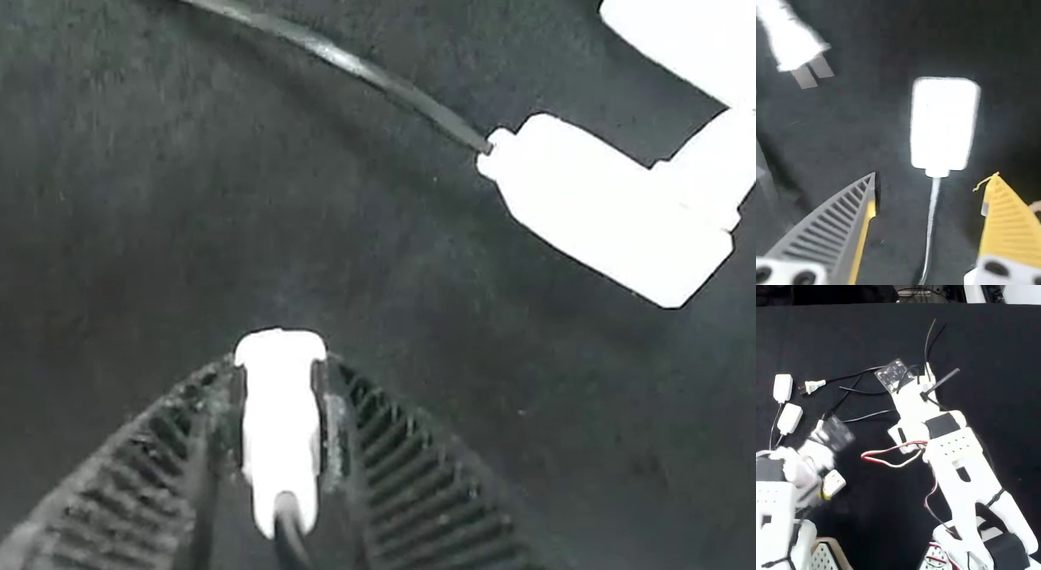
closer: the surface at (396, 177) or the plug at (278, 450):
the plug at (278, 450)
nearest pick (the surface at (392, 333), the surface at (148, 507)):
the surface at (148, 507)
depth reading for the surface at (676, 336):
0.205m
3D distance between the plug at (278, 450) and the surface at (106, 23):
0.119m
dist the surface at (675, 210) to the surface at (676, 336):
0.040m
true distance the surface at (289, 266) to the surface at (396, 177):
0.035m
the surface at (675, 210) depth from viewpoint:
0.180m
